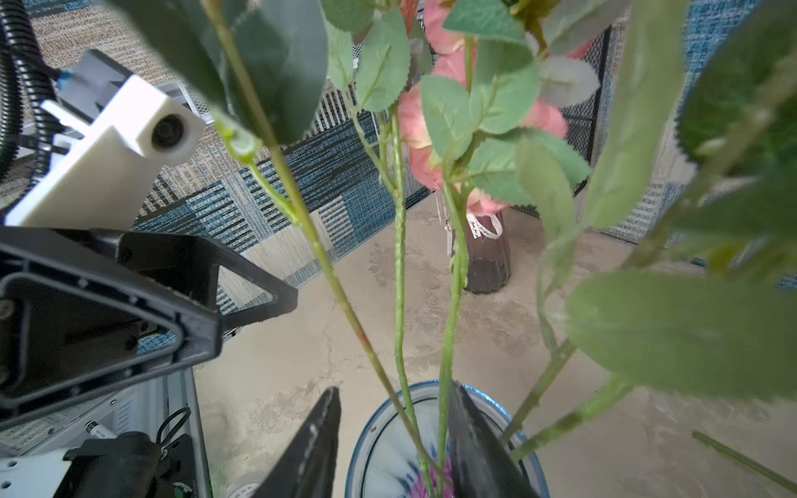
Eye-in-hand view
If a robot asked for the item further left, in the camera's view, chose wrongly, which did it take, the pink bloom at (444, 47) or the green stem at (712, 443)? The green stem.
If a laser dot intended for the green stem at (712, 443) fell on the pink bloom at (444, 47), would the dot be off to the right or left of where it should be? Left.
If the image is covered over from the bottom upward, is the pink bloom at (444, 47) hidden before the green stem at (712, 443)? No.
